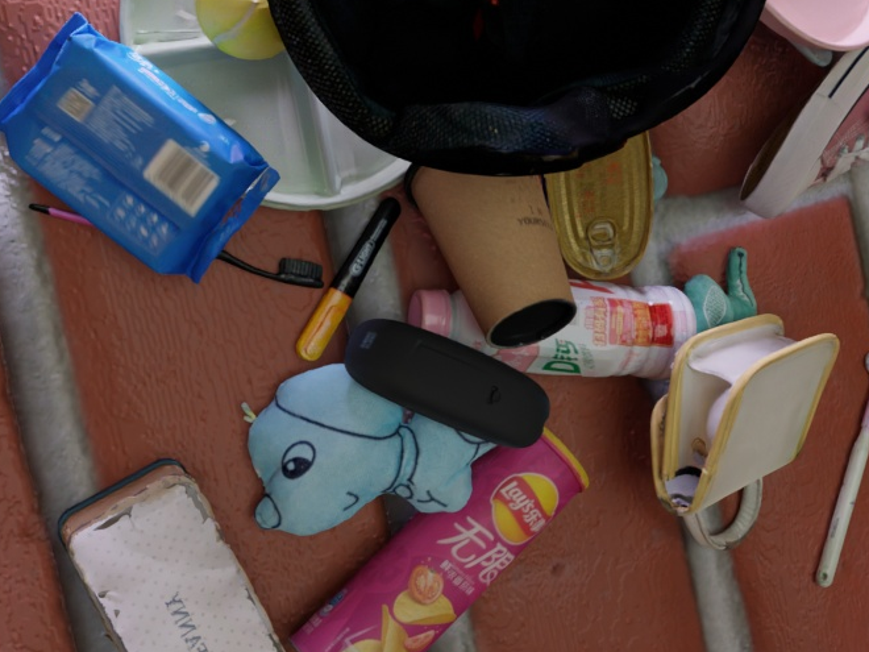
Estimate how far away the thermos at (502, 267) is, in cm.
78.0
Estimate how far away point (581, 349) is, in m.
0.801
